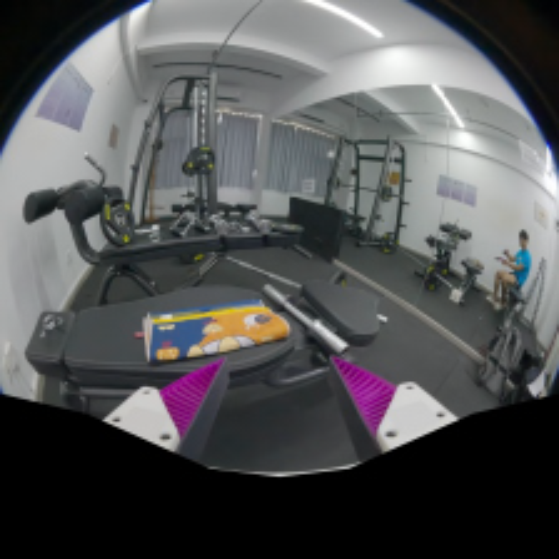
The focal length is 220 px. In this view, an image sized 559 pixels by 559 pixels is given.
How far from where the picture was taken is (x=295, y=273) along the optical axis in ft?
7.767

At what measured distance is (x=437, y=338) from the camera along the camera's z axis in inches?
61.23

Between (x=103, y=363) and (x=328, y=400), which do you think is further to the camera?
(x=328, y=400)

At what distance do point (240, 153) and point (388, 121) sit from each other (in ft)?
12.970

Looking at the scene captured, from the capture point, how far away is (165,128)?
3.311m

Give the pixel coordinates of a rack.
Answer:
(375, 188)

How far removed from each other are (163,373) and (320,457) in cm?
74.3

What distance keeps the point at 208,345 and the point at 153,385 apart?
0.555 ft

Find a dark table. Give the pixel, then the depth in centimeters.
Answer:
(101, 345), 38.7 centimeters

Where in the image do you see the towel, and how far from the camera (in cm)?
(213,328), 53.7 cm

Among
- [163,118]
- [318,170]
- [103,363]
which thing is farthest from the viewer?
[318,170]

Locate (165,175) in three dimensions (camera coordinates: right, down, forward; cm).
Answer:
(-244.5, -220.6, 385.1)

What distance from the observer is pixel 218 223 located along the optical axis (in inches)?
43.07

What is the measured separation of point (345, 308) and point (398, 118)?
483.6cm

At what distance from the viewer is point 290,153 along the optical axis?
491.2 cm

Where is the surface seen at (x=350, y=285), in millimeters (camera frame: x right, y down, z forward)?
(779, 78, 2321)

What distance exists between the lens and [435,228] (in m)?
3.900

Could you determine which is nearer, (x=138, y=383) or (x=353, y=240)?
(x=138, y=383)

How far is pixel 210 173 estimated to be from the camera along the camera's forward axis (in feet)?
7.121

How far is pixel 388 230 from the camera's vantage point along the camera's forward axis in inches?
180.69

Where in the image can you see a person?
(522, 265)
